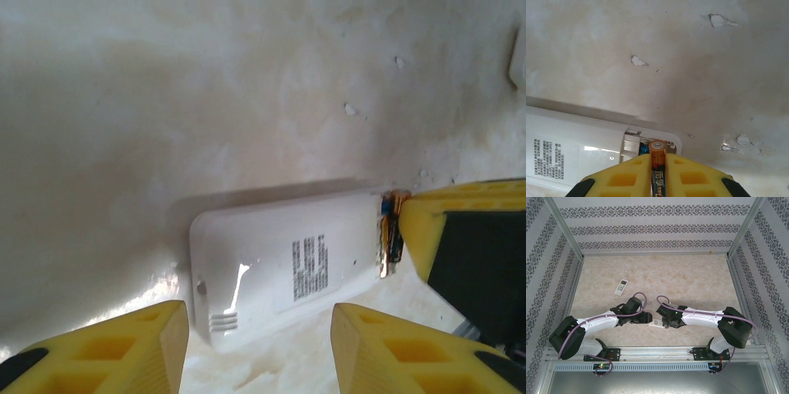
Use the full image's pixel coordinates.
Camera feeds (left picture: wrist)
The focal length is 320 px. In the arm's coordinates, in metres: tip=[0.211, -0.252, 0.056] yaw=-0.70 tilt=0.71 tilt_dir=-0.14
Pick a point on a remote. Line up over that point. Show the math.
Remote: at (279, 271)
Going straight down, the gripper lands at: (211, 286)
Gap right in the picture: about 0.028 m
Gap up in the picture: about 0.003 m
Picture right, in the arm's axes = (cos(yaw), sin(yaw)) = (cos(-0.70), sin(-0.70)) = (0.765, -0.644)
Picture up, in the arm's axes = (-sin(yaw), cos(yaw)) = (0.644, 0.765)
Move = gap right * picture right + gap up * picture up = 0.028 * (0.765, -0.644) + 0.003 * (0.644, 0.765) = (0.023, -0.016) m
New position = tip + move = (0.211, -0.252) + (0.023, -0.016) = (0.234, -0.268) m
Length of the move = sqrt(0.023^2 + (-0.016)^2) = 0.028 m
Lined up before the move (within 0.02 m)? 0.028 >= 0.02, so no
